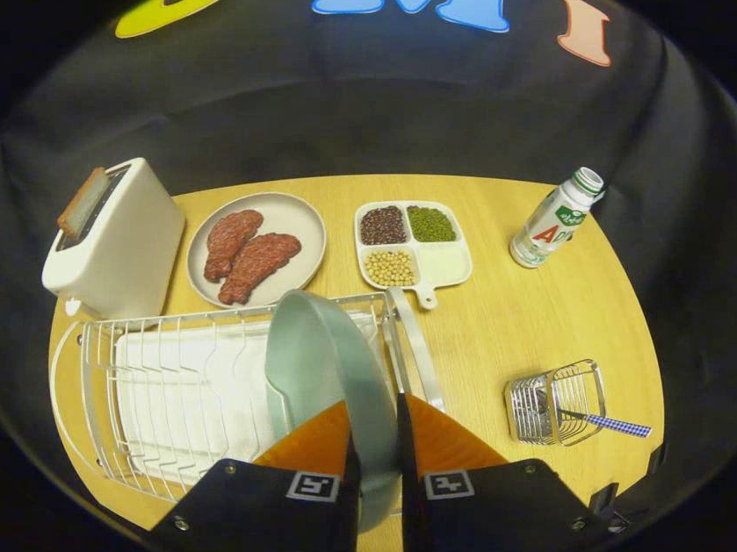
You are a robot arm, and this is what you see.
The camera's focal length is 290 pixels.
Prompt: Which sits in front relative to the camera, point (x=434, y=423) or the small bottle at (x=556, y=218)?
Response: The closer one is point (x=434, y=423).

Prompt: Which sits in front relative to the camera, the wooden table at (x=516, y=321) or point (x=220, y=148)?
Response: The closer one is the wooden table at (x=516, y=321).

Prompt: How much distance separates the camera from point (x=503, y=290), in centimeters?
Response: Approximately 37.9 centimeters.

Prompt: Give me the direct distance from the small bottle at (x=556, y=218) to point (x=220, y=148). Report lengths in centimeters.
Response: Just about 58.4 centimeters.

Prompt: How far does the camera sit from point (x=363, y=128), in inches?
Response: I'd say 19.2 inches.

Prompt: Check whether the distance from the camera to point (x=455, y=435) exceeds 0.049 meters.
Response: Yes.

